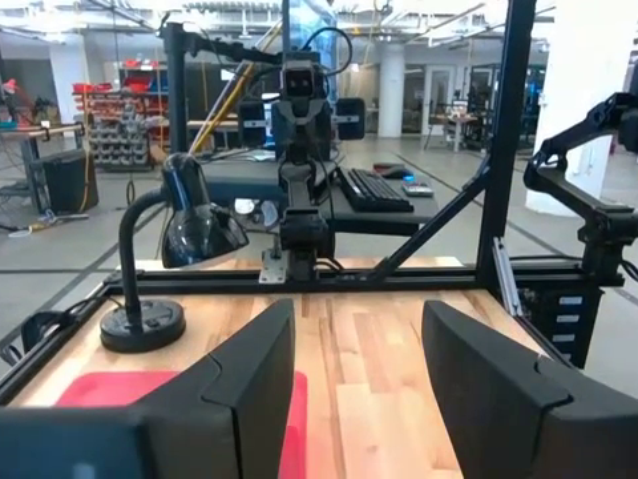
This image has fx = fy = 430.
Looking at the spot at (28, 245) and the spot at (71, 111), the one further back is the spot at (71, 111).
The picture puts the spot at (180, 33) at a depth of 108.8 centimetres.
In camera coordinates, the spot at (463, 305) has a depth of 78.0 centimetres.
The picture puts the spot at (25, 355) at a depth of 58.4 centimetres.
In this image, the depth of the spot at (584, 194) is roughly 95.1 centimetres.
The depth of the spot at (387, 337) is 67.5 centimetres.
